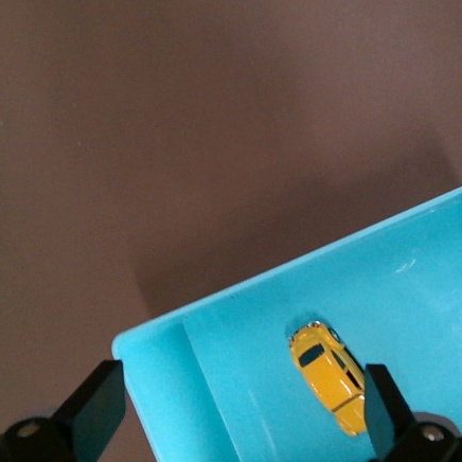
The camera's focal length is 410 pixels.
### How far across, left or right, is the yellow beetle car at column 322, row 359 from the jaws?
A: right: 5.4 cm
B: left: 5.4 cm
A

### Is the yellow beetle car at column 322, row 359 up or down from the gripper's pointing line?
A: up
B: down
B

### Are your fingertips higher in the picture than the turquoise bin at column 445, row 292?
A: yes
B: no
B

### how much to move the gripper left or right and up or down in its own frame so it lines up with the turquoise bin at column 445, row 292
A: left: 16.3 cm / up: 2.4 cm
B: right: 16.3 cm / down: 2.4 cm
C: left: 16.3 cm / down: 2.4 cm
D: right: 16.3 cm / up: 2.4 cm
B

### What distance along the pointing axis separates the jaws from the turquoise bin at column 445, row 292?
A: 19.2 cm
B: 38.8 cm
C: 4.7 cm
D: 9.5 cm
A

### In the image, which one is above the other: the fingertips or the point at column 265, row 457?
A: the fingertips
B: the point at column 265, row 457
A

